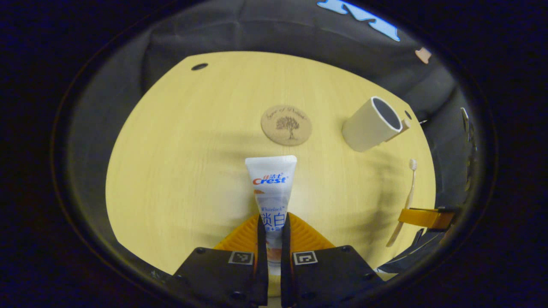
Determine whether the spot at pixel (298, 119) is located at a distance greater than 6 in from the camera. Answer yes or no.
Yes
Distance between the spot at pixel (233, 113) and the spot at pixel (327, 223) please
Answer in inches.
12.0 in
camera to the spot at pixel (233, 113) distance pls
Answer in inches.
9.9 in
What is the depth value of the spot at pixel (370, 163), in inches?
10.8 in
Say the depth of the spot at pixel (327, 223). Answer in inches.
8.3 in
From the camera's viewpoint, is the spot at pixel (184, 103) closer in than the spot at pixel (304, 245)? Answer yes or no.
No
